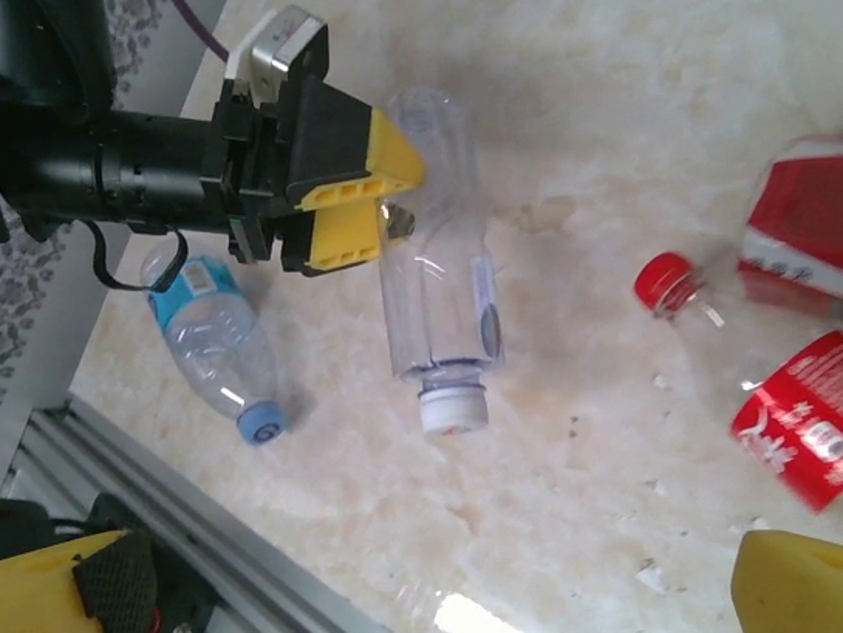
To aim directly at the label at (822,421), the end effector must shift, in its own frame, down.
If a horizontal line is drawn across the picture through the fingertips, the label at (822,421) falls above it.
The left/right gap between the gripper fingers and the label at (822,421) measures 14.0 cm to the right.
